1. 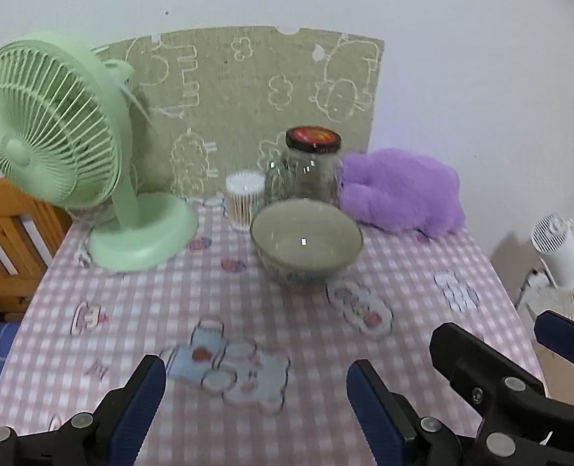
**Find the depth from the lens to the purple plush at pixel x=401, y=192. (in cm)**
43.4 centimeters.

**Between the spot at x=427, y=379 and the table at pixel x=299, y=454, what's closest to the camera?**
The table at pixel x=299, y=454.

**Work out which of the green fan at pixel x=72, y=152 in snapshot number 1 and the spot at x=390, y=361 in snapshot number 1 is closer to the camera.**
The green fan at pixel x=72, y=152 in snapshot number 1.

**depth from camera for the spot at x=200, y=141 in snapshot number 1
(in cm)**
45.3 centimeters.

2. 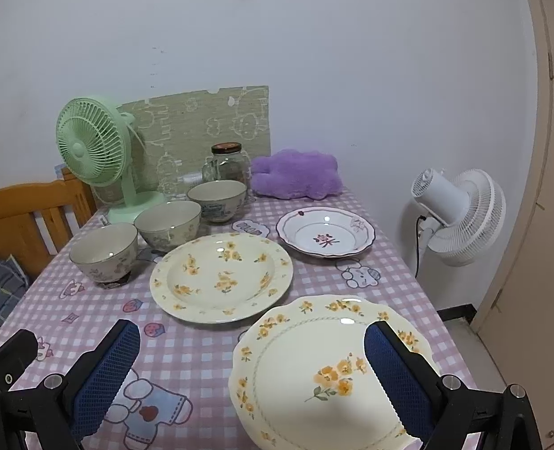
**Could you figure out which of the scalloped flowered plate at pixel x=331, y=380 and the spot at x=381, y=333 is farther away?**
The scalloped flowered plate at pixel x=331, y=380.

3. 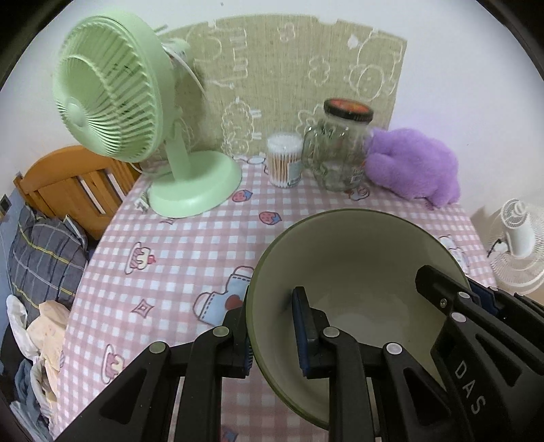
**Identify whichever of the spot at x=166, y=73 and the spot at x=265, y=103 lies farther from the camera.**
The spot at x=265, y=103.

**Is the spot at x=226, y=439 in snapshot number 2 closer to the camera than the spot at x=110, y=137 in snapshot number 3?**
No.

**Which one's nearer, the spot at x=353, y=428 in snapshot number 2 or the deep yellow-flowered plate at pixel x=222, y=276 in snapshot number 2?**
The spot at x=353, y=428 in snapshot number 2.

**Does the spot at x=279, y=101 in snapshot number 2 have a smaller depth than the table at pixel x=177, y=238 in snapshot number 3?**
No.

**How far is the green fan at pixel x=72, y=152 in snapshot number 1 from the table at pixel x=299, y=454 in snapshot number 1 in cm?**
33.5 centimeters.

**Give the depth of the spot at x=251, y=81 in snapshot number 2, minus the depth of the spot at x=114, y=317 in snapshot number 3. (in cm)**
43.8 centimeters.

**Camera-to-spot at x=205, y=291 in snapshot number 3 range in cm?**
22.8 centimeters.

